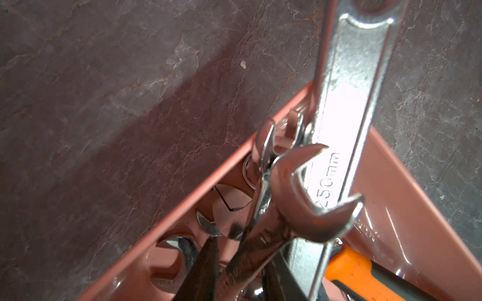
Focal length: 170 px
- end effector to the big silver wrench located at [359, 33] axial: 1 centimeter
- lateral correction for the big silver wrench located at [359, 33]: right
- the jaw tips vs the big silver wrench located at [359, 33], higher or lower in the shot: lower
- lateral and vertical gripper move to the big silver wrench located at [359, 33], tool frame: 1.7 inches to the right and 3.8 inches up
